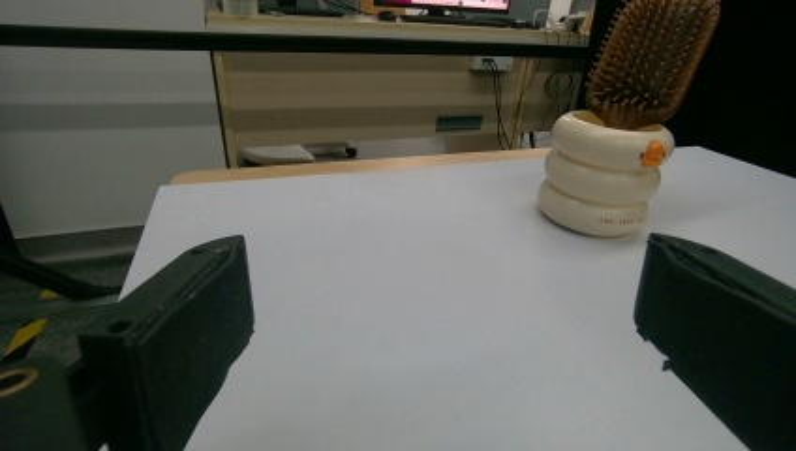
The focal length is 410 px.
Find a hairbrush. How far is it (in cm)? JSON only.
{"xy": [650, 51], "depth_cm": 35.9}
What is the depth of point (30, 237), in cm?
128.1
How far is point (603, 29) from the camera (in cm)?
132.4
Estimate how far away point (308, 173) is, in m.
0.53
